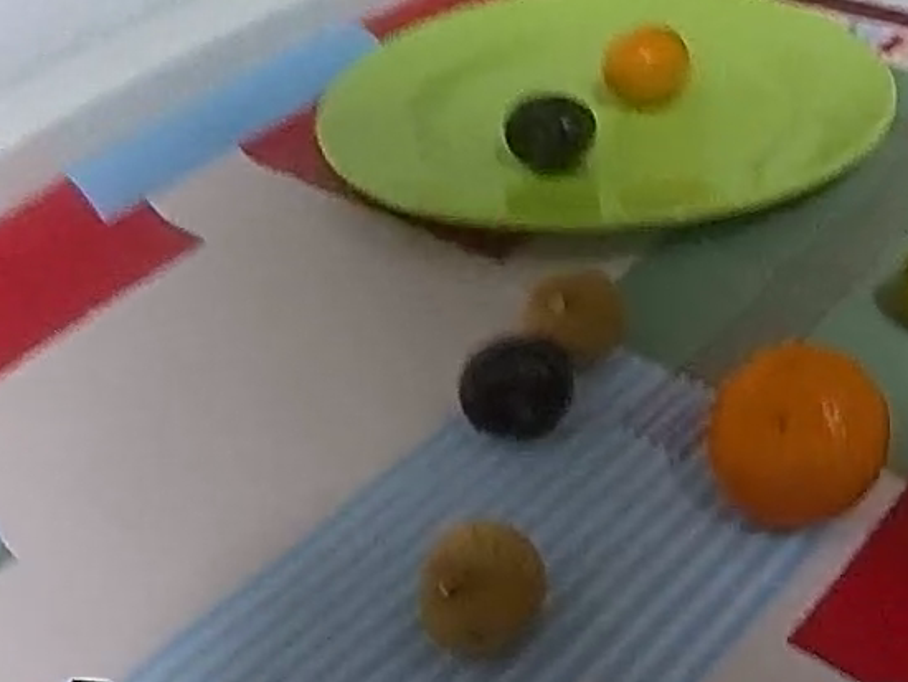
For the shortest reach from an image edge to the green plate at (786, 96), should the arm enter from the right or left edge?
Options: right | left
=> right
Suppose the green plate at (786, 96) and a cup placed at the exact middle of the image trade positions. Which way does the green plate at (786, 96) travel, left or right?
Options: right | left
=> left
